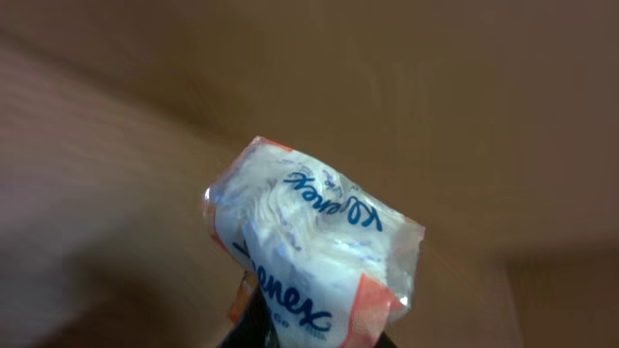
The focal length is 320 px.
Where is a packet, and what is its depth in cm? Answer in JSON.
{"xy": [325, 245], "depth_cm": 7.2}
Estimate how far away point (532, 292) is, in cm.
49.4
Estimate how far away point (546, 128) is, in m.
0.239
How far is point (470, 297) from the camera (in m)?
0.463
